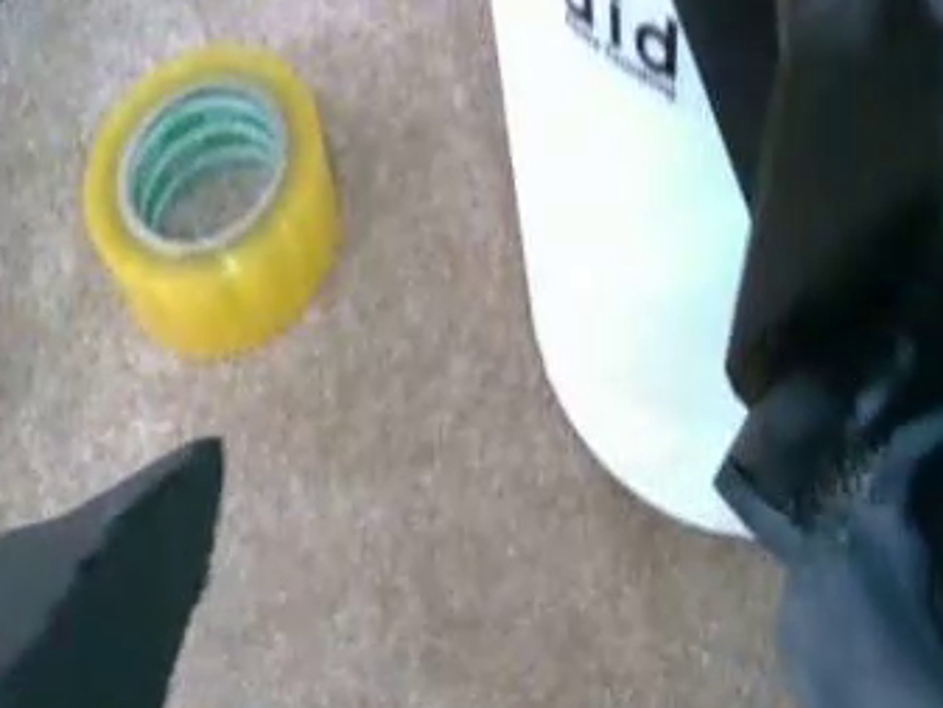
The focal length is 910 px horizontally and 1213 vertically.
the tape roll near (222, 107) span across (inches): 5
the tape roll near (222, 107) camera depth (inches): 19
